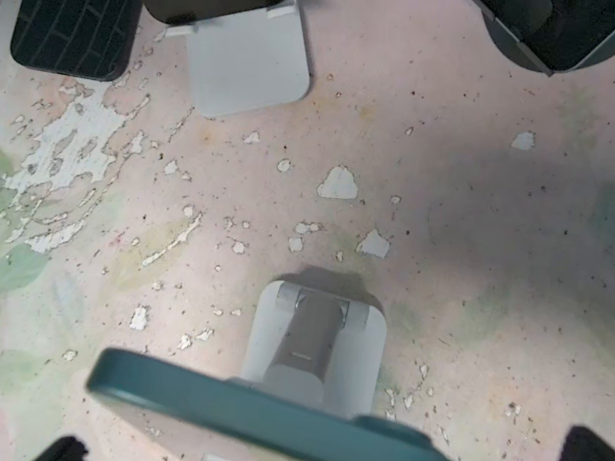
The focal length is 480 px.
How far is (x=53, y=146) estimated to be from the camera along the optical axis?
0.279 metres

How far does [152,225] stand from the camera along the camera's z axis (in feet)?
0.883

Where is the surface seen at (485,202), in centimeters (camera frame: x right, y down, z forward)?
(9.3, -1.4, 25.1)

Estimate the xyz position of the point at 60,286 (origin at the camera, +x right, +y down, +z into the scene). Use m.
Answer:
(-0.136, 0.028, 0.272)

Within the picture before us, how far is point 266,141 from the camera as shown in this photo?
0.265m

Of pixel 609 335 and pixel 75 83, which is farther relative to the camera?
pixel 75 83

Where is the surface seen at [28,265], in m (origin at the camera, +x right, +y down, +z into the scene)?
(-0.156, 0.017, 0.275)

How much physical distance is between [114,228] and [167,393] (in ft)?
0.669

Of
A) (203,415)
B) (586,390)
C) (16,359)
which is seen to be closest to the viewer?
(203,415)

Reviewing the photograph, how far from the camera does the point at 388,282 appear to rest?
254mm

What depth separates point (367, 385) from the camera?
243 mm

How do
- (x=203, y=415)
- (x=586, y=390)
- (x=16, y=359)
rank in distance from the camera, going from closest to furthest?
(x=203, y=415) < (x=586, y=390) < (x=16, y=359)

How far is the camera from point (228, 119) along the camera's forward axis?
0.880 ft

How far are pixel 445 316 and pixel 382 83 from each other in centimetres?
12.1

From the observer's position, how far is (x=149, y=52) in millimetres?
276

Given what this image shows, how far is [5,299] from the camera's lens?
27.5cm

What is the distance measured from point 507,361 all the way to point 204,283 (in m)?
0.160

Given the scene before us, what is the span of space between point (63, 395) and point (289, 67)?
205mm

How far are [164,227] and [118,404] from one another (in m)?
0.185

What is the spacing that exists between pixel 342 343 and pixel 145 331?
10.6 cm

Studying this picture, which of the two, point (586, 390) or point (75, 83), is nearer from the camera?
point (586, 390)

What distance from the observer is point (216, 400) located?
3.42 inches
